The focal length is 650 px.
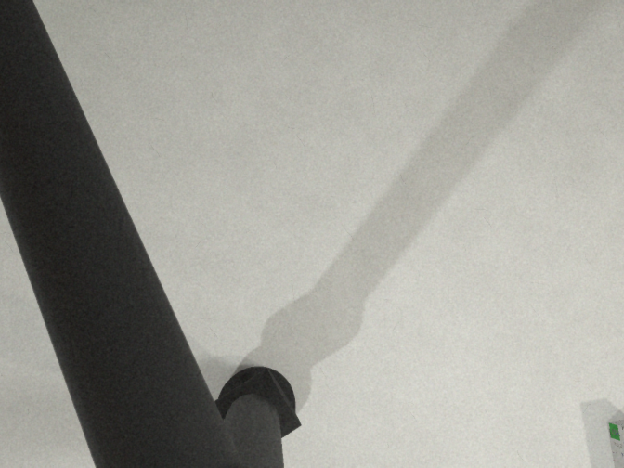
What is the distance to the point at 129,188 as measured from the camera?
707mm

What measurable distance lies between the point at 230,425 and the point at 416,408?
31.3 cm

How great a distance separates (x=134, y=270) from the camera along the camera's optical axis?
254mm

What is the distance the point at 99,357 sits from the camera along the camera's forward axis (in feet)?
0.76

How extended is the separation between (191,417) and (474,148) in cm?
57.7

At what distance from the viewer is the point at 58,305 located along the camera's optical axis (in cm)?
24.5

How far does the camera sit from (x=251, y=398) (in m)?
0.53

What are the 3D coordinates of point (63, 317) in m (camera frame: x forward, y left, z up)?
(0.243, 0.091, -0.030)

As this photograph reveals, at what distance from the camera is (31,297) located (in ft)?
2.25

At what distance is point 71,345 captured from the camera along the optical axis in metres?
0.24

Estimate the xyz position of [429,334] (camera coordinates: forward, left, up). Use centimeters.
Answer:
(69.6, -12.8, -10.9)

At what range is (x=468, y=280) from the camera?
70.7 cm

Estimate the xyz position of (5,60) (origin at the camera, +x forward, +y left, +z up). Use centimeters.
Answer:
(29.7, 13.6, 7.7)

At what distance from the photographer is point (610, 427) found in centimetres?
68.2

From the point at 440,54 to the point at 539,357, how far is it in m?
0.36

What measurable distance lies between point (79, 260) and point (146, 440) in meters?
0.07

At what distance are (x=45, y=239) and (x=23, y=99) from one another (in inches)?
2.78
